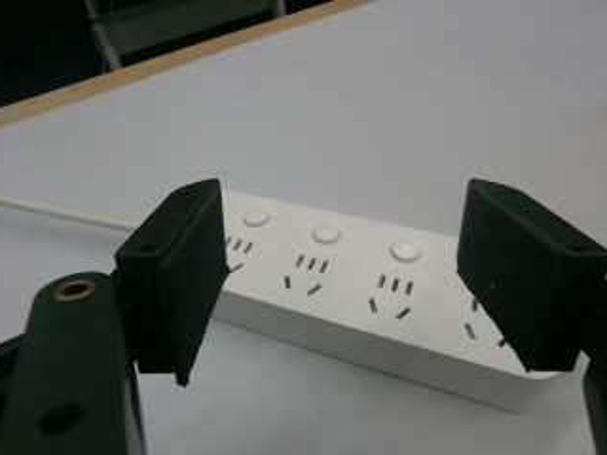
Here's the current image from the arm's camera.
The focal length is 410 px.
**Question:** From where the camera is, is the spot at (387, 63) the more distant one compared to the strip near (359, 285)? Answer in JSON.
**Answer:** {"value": true}

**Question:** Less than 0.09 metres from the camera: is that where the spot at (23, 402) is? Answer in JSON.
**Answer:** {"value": true}

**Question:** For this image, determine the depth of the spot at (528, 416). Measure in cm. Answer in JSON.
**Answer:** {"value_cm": 17.2}

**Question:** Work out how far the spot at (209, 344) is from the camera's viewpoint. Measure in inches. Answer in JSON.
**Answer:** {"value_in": 8.3}

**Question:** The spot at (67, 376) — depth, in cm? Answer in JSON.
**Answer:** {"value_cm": 5.6}

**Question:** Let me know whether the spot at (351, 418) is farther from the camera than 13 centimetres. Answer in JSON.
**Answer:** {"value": true}

